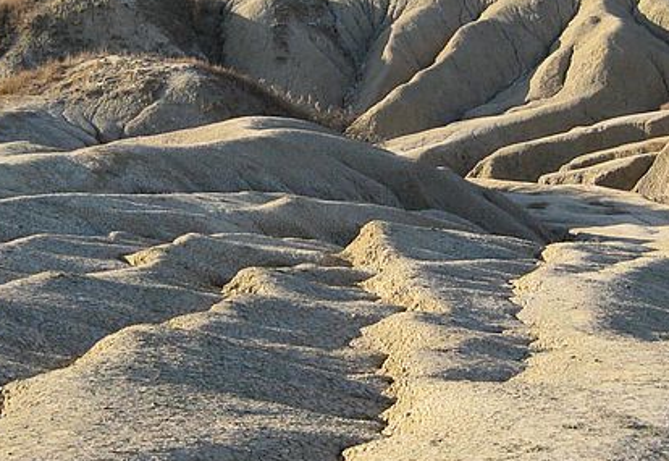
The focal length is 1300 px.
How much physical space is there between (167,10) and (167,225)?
2553 cm

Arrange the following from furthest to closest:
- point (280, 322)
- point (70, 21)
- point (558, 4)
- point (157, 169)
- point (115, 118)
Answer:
point (558, 4), point (70, 21), point (115, 118), point (157, 169), point (280, 322)

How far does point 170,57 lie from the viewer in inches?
1232

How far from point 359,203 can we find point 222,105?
9.30 meters

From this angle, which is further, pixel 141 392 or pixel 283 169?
pixel 283 169

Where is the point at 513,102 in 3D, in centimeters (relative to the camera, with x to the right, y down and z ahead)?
(534, -382, 3856)

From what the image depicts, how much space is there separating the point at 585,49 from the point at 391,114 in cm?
629

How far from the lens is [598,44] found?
38.8 meters

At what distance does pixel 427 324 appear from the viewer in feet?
33.0

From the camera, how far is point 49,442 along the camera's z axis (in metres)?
6.64

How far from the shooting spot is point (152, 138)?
20918 millimetres

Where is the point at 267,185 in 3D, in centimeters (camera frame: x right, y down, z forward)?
(-95, -64, 1842)

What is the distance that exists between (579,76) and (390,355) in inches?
1179

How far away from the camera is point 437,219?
1763 cm

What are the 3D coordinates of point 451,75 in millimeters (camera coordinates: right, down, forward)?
(3610, -4783, 39765)

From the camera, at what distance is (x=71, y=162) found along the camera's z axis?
16.8 meters

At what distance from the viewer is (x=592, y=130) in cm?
3227

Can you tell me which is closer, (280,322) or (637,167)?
(280,322)

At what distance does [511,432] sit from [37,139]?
57.6 feet

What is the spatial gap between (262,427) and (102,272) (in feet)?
13.8

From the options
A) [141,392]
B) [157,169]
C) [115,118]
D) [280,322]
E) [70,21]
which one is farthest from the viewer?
[70,21]

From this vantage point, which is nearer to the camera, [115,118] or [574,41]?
[115,118]

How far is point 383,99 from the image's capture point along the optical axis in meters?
39.5
